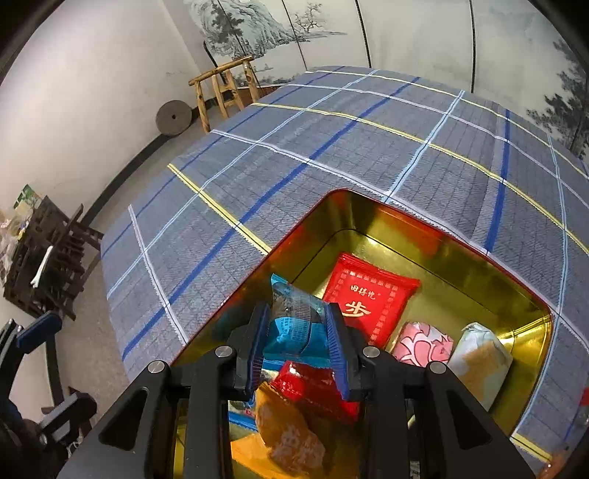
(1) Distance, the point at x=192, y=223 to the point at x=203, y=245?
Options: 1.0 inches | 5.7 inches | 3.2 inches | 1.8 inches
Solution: 1.8 inches
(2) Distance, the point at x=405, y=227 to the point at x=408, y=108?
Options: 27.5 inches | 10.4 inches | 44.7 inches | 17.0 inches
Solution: 10.4 inches
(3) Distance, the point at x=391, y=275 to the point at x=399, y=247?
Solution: 0.9 inches
